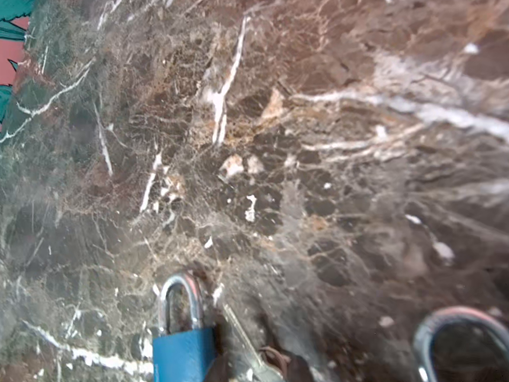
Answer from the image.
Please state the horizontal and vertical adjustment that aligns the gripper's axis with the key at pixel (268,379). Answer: 7mm right, then 27mm down.
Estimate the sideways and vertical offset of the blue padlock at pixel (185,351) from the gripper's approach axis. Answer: 31mm left, then 28mm down.
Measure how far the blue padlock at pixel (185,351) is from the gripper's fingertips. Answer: 51mm.
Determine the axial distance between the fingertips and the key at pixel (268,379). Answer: 16mm.
